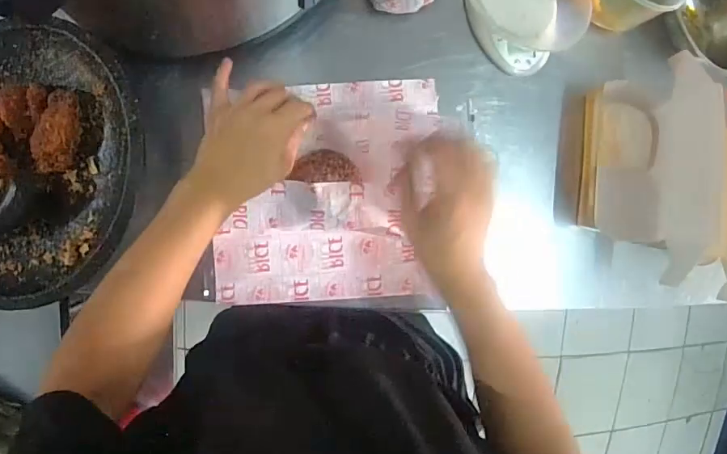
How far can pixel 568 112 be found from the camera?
596 mm

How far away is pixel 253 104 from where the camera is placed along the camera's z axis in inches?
17.66

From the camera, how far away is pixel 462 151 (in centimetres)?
39.9

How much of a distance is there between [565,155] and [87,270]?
0.577m

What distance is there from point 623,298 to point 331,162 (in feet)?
1.461

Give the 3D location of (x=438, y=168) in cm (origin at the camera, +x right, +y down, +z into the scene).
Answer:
(6.1, -4.7, 40.1)

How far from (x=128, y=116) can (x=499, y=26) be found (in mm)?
436

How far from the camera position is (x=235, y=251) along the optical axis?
554 millimetres

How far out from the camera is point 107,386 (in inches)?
13.27

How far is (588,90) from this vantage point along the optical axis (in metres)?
0.595

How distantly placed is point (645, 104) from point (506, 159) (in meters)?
0.219

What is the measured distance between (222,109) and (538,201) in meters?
0.395

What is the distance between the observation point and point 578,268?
0.615 meters

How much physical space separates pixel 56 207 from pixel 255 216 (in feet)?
0.763

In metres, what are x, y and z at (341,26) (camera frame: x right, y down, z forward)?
(-0.019, -0.243, 0.572)

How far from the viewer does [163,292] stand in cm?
38.2

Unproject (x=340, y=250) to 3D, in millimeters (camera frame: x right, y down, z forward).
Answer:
(-26, 27, 566)

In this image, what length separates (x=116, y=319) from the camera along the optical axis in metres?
0.347
